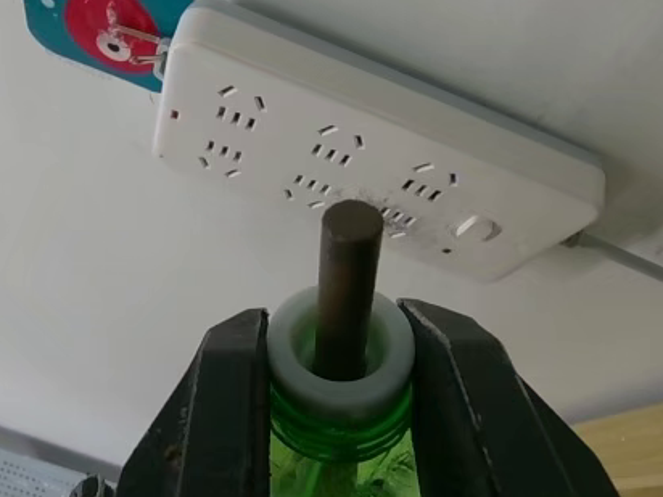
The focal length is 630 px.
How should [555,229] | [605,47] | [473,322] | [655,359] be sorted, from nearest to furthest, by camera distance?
[473,322], [605,47], [555,229], [655,359]

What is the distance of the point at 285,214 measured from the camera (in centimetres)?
35.8

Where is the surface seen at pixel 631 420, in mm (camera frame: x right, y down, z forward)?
(203, 117, 436)

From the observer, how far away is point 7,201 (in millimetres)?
431

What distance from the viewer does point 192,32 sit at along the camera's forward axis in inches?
8.68

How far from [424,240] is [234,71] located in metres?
0.124

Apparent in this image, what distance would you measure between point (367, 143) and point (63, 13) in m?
0.143

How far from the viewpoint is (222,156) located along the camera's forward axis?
27.7 centimetres

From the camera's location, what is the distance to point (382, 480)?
0.313 feet

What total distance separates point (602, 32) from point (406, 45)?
0.222 ft

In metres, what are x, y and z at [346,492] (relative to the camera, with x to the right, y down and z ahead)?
(0.002, 0.038, 0.096)

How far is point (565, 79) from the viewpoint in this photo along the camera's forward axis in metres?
0.240

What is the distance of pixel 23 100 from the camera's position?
1.071ft

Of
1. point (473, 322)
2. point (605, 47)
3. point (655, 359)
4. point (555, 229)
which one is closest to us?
point (473, 322)

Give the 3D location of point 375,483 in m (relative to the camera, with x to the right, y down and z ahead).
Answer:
(0.007, 0.036, 0.096)

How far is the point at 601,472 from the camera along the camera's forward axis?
0.067 metres

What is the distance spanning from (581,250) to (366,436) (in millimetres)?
267

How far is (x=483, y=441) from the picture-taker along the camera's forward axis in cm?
6.6

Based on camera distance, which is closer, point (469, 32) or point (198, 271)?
point (469, 32)

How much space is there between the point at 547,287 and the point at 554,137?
0.120 metres

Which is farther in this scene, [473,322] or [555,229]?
[555,229]

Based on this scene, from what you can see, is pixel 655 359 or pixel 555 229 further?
pixel 655 359

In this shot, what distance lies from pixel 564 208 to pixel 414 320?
192 millimetres
